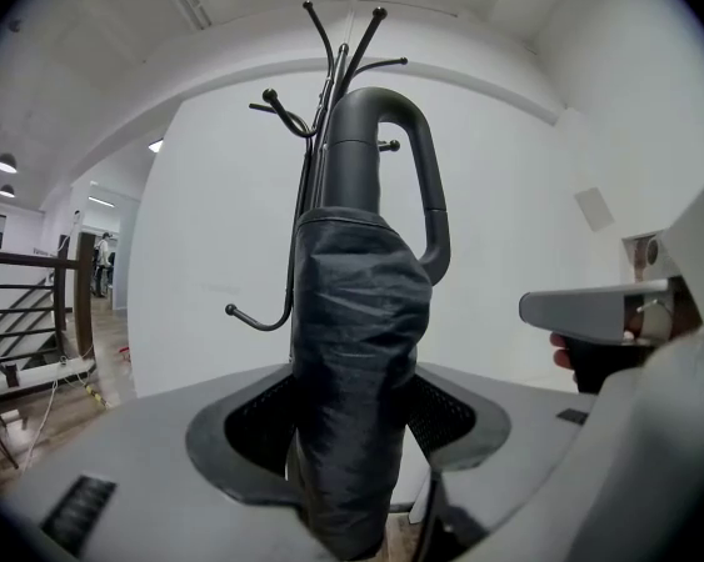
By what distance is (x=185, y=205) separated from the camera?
0.65m

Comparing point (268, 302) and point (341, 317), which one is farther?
point (268, 302)

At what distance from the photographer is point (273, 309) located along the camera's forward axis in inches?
24.84

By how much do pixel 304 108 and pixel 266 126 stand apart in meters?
0.19

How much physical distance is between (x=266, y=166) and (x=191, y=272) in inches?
21.17

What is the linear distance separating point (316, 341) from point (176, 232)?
0.99m

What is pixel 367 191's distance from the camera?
0.269 feet

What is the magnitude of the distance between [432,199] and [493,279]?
70.1cm

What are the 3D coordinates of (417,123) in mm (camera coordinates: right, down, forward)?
(42, -100, 93)

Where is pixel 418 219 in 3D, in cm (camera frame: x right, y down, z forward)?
(23.4, -21.6, 62.1)

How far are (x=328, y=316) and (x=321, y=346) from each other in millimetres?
13

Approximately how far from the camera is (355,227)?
0.07 meters

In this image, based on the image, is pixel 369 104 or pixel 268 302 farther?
pixel 268 302

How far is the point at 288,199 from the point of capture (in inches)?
25.00

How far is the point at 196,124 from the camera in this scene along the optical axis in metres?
0.66

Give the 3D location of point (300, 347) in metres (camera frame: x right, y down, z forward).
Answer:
(-0.023, 0.030, 0.082)

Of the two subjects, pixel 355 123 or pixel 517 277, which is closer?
pixel 355 123

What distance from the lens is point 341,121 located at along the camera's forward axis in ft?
0.26

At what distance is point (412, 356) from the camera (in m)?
0.08

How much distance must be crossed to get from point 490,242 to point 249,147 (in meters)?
1.07

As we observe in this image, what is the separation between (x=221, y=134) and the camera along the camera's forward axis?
65.3 centimetres
